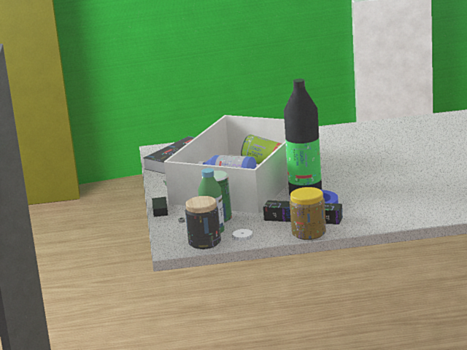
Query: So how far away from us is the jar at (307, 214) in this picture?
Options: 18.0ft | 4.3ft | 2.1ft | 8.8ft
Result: 8.8ft
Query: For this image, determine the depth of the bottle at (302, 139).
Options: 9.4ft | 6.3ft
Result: 9.4ft
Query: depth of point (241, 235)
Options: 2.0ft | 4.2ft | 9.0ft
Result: 9.0ft
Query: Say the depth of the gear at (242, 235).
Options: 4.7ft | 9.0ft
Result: 9.0ft
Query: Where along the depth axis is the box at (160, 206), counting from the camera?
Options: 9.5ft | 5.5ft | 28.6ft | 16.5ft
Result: 9.5ft
